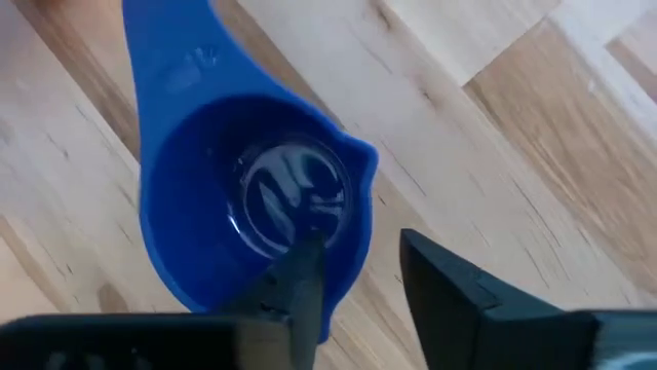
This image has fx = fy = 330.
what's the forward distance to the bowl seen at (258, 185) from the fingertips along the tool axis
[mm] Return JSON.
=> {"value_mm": 38}
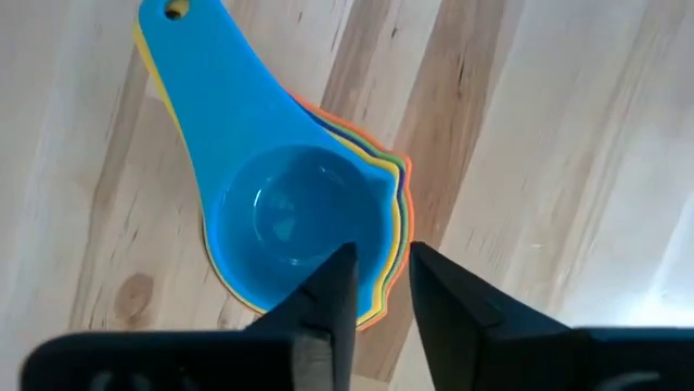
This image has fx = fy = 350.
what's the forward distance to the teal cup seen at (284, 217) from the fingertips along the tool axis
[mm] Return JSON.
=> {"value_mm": 29}
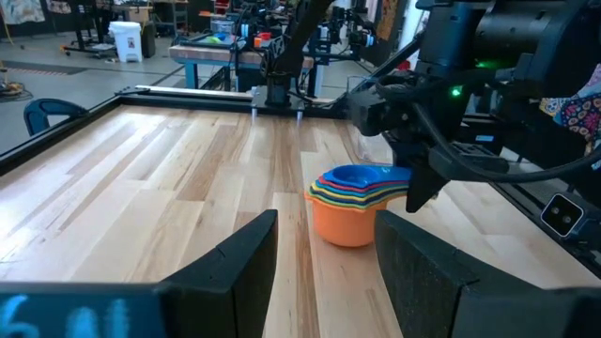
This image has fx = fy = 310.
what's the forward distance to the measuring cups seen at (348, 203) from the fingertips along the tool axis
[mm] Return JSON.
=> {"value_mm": 180}
